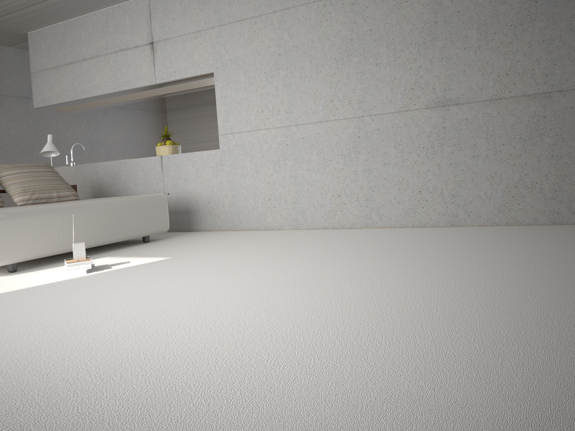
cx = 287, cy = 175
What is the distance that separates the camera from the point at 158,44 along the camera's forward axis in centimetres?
651

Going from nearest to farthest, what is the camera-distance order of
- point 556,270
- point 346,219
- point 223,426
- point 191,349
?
point 223,426
point 191,349
point 556,270
point 346,219

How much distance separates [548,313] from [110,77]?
636 cm

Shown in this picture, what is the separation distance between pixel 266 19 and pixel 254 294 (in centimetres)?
390

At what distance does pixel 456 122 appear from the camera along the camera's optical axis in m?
4.81

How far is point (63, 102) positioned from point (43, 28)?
47.4 inches

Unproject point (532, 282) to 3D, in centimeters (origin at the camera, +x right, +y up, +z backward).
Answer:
(124, -54, -251)

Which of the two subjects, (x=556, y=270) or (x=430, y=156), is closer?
(x=556, y=270)

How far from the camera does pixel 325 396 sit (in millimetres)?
1421

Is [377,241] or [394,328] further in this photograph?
[377,241]

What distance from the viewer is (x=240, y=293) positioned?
277cm

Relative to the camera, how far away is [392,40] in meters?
5.07

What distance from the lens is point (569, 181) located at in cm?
438

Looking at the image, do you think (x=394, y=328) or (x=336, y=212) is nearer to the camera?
(x=394, y=328)

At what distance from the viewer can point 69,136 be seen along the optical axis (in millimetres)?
9316

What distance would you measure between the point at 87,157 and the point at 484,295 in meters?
8.80

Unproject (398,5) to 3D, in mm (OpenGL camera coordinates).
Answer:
(1122, 1720, -5022)

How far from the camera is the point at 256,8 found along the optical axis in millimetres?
5789

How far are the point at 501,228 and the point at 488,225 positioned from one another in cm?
23

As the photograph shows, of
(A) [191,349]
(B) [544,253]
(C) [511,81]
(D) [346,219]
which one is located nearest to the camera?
(A) [191,349]

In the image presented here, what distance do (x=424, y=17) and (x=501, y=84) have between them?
1.00m

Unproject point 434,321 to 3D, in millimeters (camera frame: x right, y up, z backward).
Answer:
(597, -592, -2009)

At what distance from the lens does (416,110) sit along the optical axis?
4980mm
